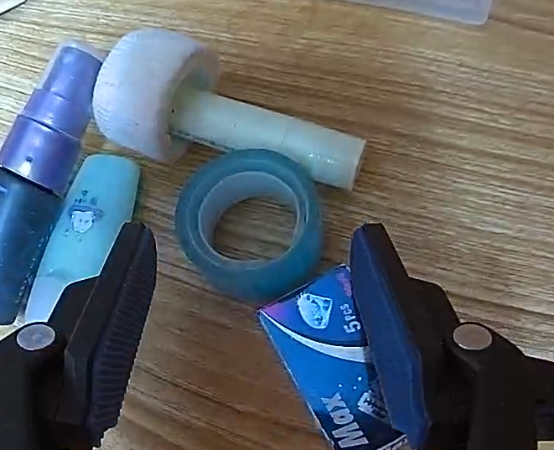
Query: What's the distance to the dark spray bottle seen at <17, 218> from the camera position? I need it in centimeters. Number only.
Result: 13.3
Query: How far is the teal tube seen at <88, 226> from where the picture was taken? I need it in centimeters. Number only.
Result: 14.3
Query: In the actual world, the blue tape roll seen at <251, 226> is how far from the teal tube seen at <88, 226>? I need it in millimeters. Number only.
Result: 48
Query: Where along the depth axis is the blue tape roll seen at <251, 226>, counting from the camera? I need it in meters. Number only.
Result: 0.153
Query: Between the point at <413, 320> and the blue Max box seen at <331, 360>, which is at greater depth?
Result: blue Max box seen at <331, 360>
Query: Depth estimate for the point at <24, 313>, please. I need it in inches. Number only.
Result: 5.5
